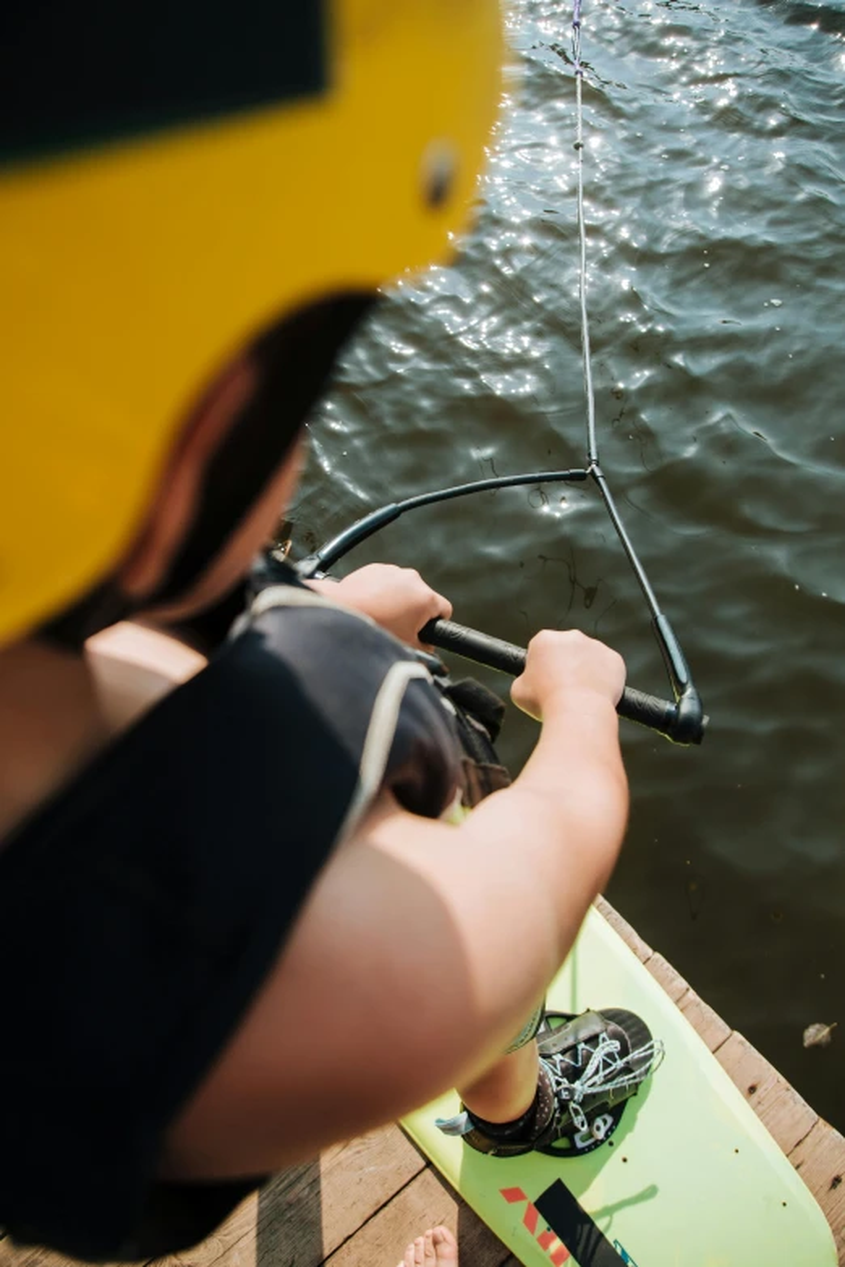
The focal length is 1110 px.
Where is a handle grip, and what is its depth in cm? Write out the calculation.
Position in the image: (627, 707)
Edges: (423, 630), (704, 727)
Span in the image = √((704 - 423)² + (727 - 630)²) = 297 px
Real span ≈ 26.6 cm
Depth = focal length · real span / span in the image = 1110 · 26.6 / 297 = 99.4 cm
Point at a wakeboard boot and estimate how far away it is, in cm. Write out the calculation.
Position in the image: (572, 1086)
Edges: (486, 1152), (646, 1026)
Span in the image = √((646 - 486)² + (1152 - 1026)²) = 204 px
Real span ≈ 23.5 cm
Depth = focal length · real span / span in the image = 1110 · 23.5 / 204 = 127.9 cm
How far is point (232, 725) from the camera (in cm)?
60.1
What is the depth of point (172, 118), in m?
0.502
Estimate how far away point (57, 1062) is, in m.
0.539
